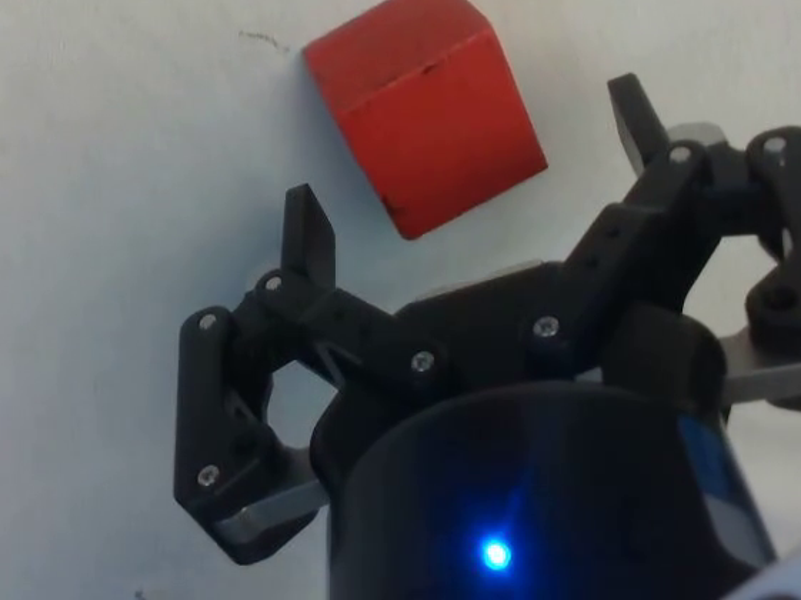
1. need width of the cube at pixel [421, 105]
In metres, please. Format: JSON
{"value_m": 0.047}
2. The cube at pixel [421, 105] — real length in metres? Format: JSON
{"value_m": 0.067}
